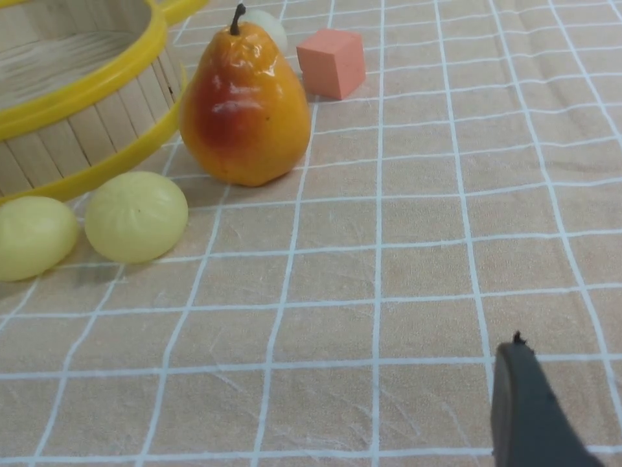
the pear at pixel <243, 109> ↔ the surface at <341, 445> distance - 186mm
